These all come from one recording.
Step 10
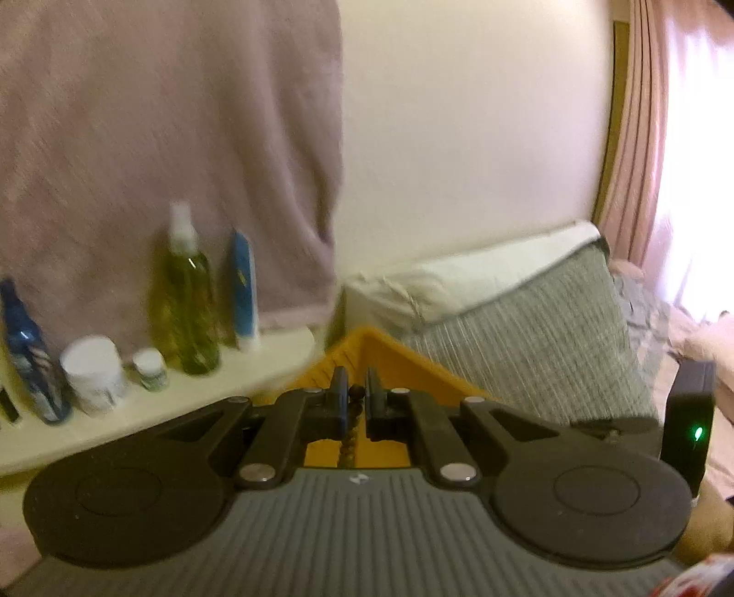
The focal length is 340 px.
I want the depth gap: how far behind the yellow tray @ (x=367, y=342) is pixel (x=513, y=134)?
Around 13.0 inches deeper.
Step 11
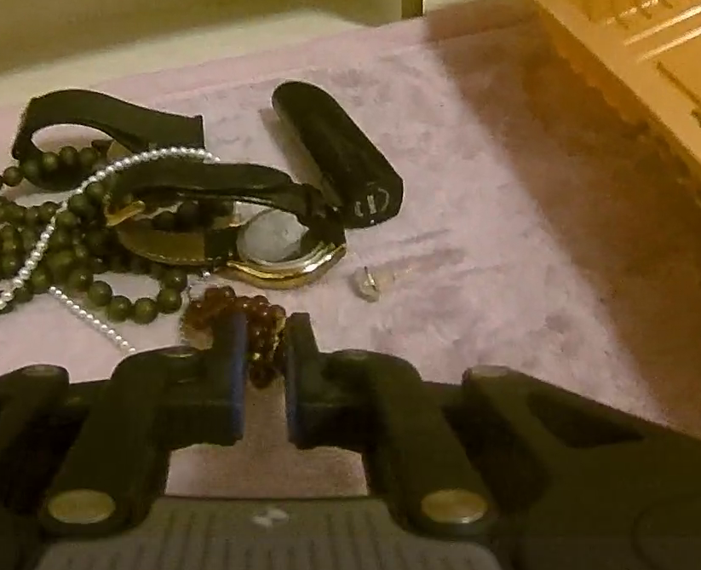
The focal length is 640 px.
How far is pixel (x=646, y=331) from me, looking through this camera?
Somewhere near 7.0 inches.
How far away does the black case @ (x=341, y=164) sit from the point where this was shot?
Close to 8.3 inches.
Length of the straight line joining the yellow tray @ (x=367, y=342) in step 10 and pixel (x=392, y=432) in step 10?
Looks like 11.2 inches.
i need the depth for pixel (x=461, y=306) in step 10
Around 18.9 inches.
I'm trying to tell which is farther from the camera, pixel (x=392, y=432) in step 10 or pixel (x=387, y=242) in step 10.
Pixel (x=387, y=242) in step 10 sits farther back.
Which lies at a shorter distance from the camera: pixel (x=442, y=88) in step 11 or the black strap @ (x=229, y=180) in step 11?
The black strap @ (x=229, y=180) in step 11 is nearer the lens.
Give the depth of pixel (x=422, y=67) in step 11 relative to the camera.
Around 10.7 inches.
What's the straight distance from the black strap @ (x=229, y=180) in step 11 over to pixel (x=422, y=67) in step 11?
About 5.2 inches, straight-line.
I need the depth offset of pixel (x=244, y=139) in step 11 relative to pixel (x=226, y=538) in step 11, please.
It's 7.2 inches farther away.
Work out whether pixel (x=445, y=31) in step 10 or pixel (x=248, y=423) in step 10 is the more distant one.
The more distant is pixel (x=445, y=31) in step 10.
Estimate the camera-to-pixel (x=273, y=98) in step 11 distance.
Depth: 9.6 inches.
